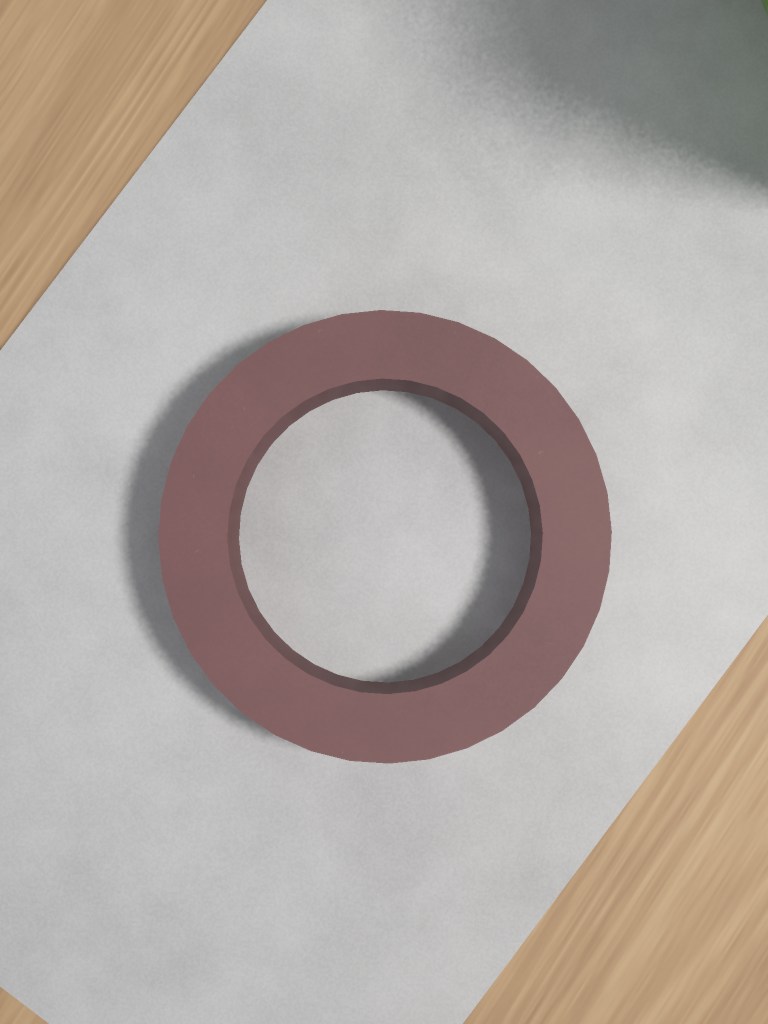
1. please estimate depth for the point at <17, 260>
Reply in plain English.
Looking through the camera, the point at <17, 260> is about 12.8 inches away.
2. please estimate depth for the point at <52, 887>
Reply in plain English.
Looking through the camera, the point at <52, 887> is about 12.6 inches away.
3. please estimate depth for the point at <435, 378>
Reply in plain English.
Looking through the camera, the point at <435, 378> is about 11.7 inches away.
